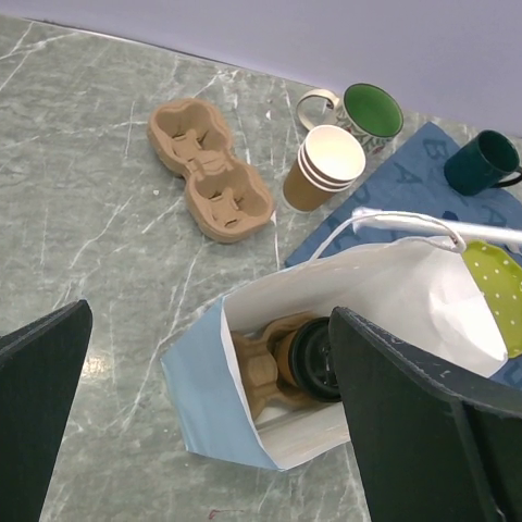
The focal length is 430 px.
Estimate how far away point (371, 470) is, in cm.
10.7
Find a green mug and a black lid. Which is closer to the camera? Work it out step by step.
Green mug: at (482, 165), depth ≈ 71.2 cm
Black lid: at (310, 361), depth ≈ 43.4 cm
Comparison: 43.4 < 71.2
Closer to the camera: black lid
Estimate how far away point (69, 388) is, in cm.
13.1
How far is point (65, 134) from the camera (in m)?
0.595
